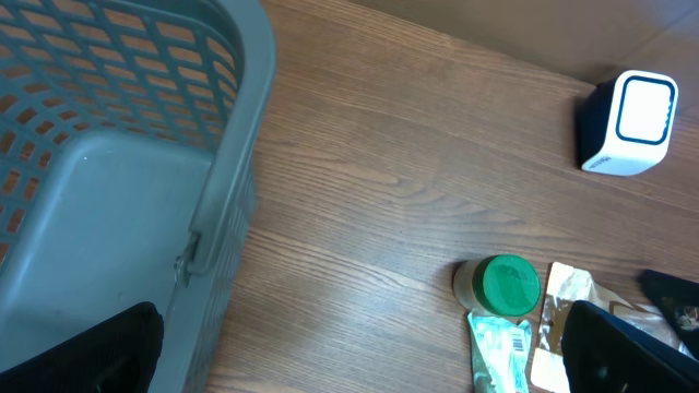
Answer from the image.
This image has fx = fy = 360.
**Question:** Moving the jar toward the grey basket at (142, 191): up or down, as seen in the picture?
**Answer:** Up

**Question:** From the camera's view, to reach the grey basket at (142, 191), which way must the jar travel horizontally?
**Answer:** Left

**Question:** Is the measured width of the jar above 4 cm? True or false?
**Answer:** True

